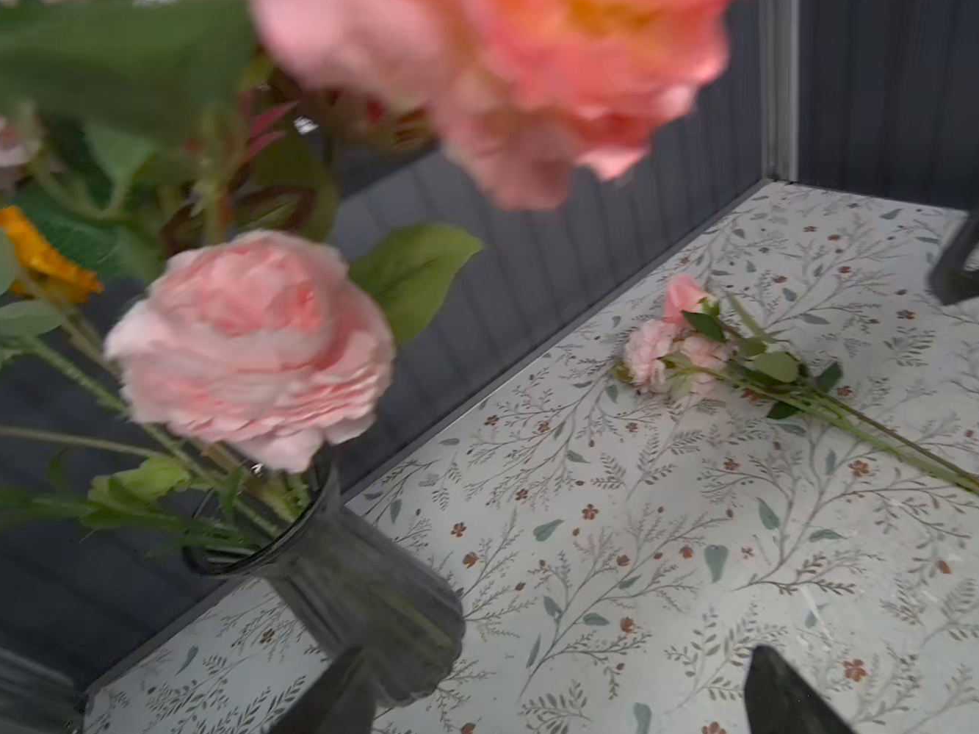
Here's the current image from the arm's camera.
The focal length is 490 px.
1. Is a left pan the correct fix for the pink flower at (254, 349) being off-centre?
Yes.
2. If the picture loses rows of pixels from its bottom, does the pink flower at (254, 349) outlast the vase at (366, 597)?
Yes.
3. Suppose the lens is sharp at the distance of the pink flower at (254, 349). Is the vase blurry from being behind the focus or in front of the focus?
Behind the focus.
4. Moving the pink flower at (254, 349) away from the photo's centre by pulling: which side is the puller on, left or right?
Left.
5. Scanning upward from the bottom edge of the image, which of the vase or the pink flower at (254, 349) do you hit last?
The pink flower.
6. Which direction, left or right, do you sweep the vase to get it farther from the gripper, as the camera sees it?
Left.
